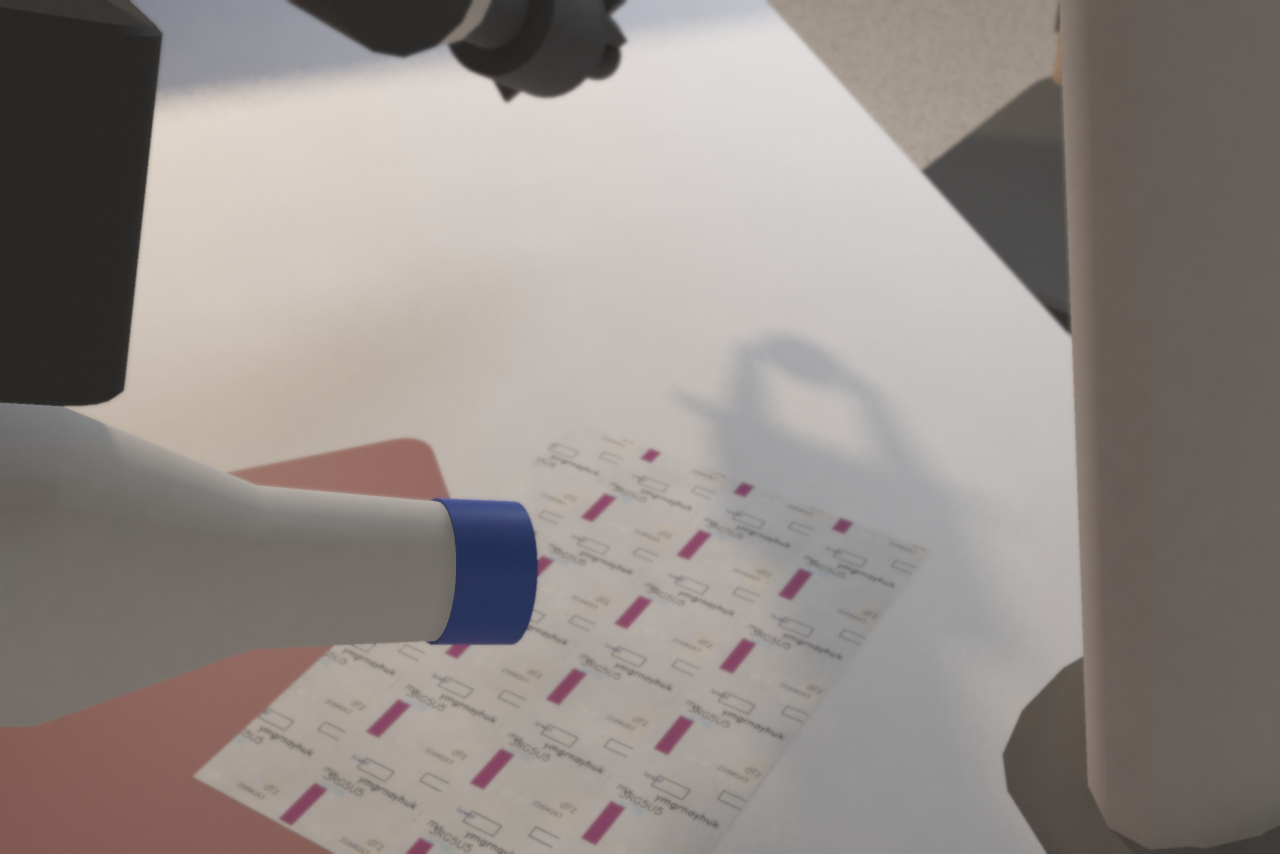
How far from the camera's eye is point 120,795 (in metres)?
0.706

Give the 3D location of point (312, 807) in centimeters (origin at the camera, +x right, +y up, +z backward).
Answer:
(-13.8, -16.0, -69.8)

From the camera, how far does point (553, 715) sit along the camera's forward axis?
0.737m

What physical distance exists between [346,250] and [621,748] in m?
0.465

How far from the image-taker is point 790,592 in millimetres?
799

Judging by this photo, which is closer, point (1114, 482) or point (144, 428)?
point (1114, 482)

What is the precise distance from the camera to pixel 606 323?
992mm

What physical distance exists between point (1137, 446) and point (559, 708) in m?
0.428

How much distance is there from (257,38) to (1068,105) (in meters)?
1.114

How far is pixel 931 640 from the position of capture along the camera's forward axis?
771 mm

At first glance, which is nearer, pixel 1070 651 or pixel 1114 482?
pixel 1114 482

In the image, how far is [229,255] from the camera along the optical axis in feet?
3.491

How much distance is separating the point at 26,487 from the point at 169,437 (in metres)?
0.646

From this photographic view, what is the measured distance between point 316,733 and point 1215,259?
51.4 cm

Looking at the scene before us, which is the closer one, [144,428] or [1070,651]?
[1070,651]

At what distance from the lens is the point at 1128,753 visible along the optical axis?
1.399ft

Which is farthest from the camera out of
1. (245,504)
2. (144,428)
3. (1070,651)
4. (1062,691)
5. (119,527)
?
(144,428)

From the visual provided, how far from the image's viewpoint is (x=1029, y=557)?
2.679 feet

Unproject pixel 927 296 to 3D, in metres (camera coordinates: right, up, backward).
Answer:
(0.175, 0.079, -1.009)

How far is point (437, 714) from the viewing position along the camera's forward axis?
2.425ft

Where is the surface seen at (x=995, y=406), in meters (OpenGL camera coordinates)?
(0.197, 0.011, -0.917)

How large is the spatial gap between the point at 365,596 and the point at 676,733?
16.81 inches

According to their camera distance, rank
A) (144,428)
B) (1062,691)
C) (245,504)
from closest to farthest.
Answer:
(245,504)
(1062,691)
(144,428)
